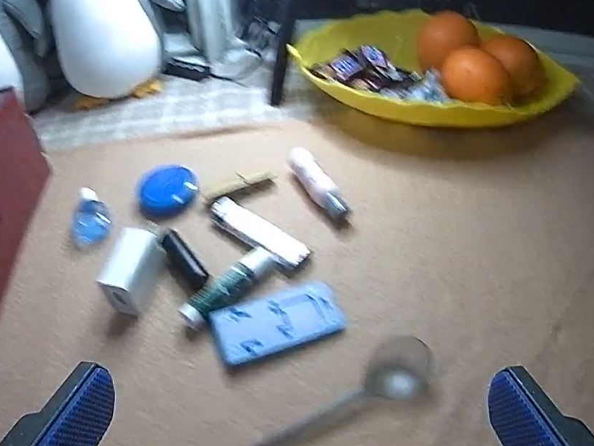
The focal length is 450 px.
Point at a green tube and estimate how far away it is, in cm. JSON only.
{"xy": [226, 289], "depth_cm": 28.3}
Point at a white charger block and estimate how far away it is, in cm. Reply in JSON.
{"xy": [128, 275], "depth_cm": 26.7}
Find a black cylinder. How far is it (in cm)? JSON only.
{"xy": [186, 257], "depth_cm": 29.9}
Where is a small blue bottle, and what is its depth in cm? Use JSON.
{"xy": [92, 221], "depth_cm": 32.9}
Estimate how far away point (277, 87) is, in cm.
43.7
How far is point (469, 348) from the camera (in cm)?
26.2
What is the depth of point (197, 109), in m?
0.45
